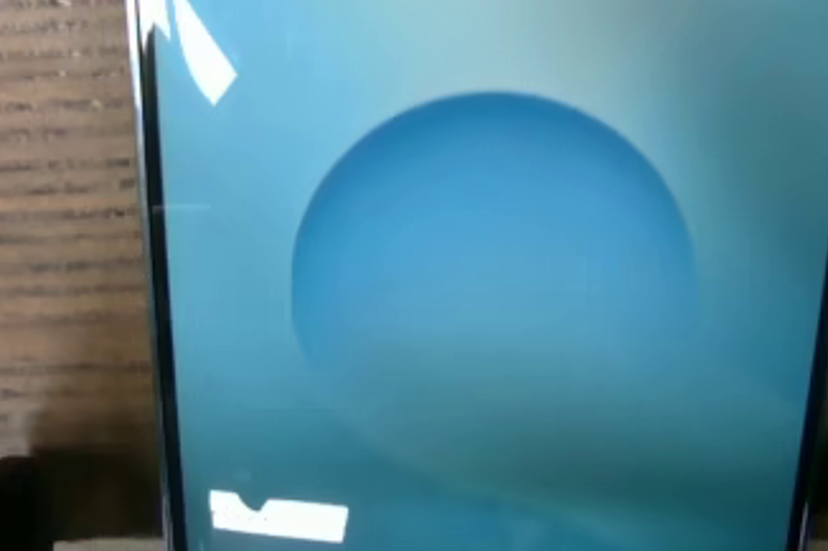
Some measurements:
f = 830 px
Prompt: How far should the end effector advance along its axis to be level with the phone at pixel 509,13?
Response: 11 mm.

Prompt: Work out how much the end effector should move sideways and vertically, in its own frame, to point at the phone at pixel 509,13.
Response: Right 6 mm, up 54 mm.

